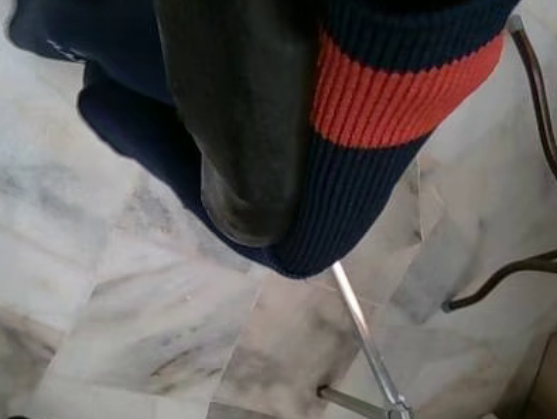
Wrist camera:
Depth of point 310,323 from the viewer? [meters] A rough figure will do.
1.08 m
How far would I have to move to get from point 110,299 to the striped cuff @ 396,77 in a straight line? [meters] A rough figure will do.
0.90 m
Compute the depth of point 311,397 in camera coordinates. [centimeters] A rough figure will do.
119 cm
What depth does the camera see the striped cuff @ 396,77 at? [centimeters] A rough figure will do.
6 cm
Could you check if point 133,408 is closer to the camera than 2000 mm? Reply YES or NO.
YES
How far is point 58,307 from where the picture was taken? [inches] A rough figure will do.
34 in
